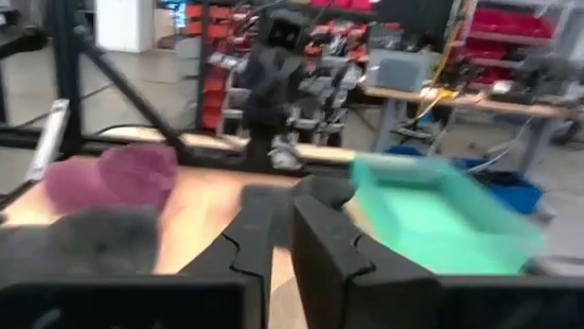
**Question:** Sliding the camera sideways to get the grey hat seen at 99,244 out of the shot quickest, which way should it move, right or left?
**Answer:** right

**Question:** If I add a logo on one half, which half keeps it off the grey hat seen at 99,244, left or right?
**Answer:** right

